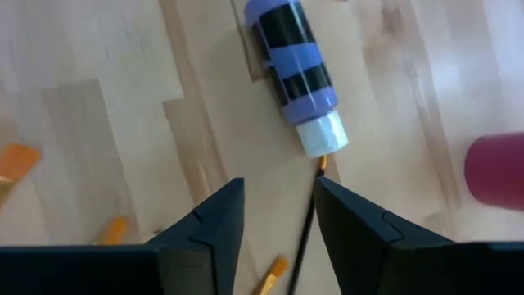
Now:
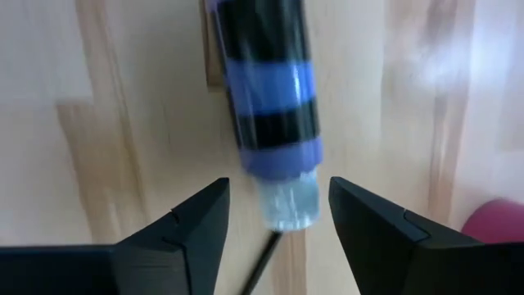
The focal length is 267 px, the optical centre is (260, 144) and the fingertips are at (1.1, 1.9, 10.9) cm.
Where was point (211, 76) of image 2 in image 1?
[253, 74]
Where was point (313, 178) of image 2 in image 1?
[336, 113]
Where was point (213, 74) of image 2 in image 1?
[254, 72]
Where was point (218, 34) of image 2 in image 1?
[260, 37]
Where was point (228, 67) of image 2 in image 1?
[270, 53]
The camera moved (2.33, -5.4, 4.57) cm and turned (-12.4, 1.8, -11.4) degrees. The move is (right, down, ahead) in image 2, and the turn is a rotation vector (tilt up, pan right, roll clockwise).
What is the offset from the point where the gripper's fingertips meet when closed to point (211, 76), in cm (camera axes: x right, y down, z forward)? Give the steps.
Same point in image 1: (253, 74)
Lens distortion: small
Without the rotation = (253, 74) rotated by (12.4, -1.8, 11.4) degrees = (265, 7)
Disparity in y = 7 - 76 = -69 px
Pixels from centre = 7 - 144 = -137 px
Depth = (focal length * move down - pixels from centre * move ahead) / disparity = (267 * (-5.4) - (-137) * 4.57) / (-69) = (-1441.8 - (-626.09)) / (-69) = -815.71 / (-69) = 11.8 cm
Right of the camera = (x - centre x) * depth / focal length = (211 - 260) * 11.8 / 267 = -2.2 cm
Down from the camera = (y - centre y) * depth / focal length = (76 - 144) * 11.8 / 267 = -3.0 cm
Offset = (right, down, depth) - fingertips = (-2.2, -3.0, 11.8) - (1.1, 1.9, 10.9) = (-3.3, -4.9, 0.9) cm
Is that point where the fingertips would close? no
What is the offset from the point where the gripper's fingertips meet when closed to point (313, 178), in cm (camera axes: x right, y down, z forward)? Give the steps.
Same point in image 1: (336, 113)
Lens distortion: small
Without the rotation = (336, 113) rotated by (12.4, -1.8, 11.4) degrees = (341, 69)
Disparity in y = 69 - 178 = -109 px
Pixels from centre = 69 - 144 = -75 px
Depth = (focal length * move down - pixels from centre * move ahead) / disparity = (267 * (-5.4) - (-75) * 4.57) / (-109) = (-1441.8 - (-342.75)) / (-109) = -1099.05 / (-109) = 10.1 cm
Right of the camera = (x - centre x) * depth / focal length = (313 - 260) * 10.1 / 267 = 2.0 cm
Down from the camera = (y - centre y) * depth / focal length = (178 - 144) * 10.1 / 267 = 1.3 cm
Offset = (right, down, depth) - fingertips = (2.0, 1.3, 10.1) - (1.1, 1.9, 10.9) = (0.9, -0.6, -0.8) cm
Is that point where the fingertips would close? yes
